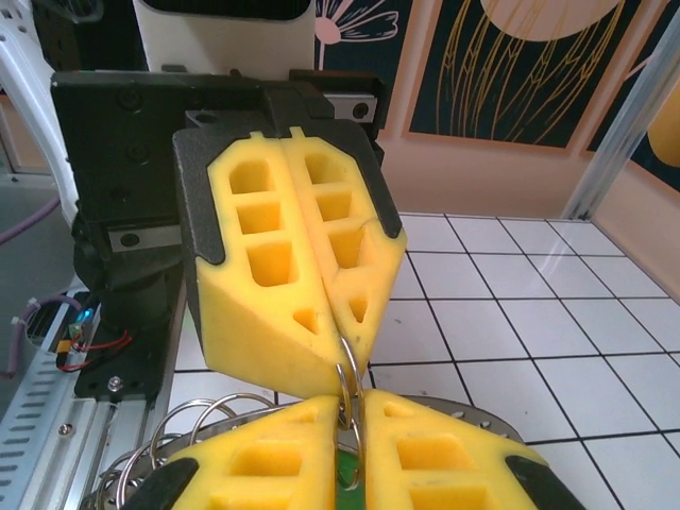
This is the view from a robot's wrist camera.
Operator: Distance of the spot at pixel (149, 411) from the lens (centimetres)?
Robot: Roughly 37.4 cm.
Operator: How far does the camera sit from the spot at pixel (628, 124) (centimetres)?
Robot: The camera is 73.3 cm from the spot at pixel (628, 124).
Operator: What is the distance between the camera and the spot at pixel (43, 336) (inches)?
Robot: I'd estimate 16.4 in.
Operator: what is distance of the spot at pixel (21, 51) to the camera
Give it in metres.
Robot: The spot at pixel (21, 51) sits about 0.337 m away.
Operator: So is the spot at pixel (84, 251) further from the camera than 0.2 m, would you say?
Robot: Yes
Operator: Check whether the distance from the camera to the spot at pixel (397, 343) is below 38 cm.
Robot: No
